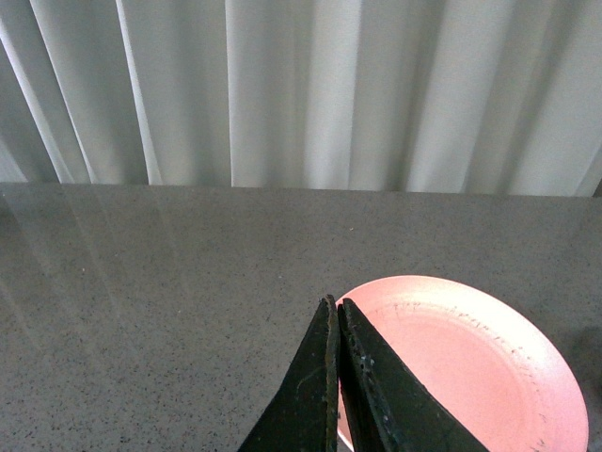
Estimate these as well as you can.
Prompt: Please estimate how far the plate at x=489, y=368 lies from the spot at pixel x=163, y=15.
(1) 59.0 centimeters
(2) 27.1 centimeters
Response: 1

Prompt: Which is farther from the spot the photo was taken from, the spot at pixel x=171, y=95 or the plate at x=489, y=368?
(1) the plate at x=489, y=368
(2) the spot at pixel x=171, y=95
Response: 2

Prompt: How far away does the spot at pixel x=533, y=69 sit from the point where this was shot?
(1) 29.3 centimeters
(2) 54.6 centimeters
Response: 2

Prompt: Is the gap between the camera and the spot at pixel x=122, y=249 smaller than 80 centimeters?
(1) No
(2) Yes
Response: 2

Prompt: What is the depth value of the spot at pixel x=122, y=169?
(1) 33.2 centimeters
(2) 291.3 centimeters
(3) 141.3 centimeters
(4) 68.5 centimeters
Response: 4

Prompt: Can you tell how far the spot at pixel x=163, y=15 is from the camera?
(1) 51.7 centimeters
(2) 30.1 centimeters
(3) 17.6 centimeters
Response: 1

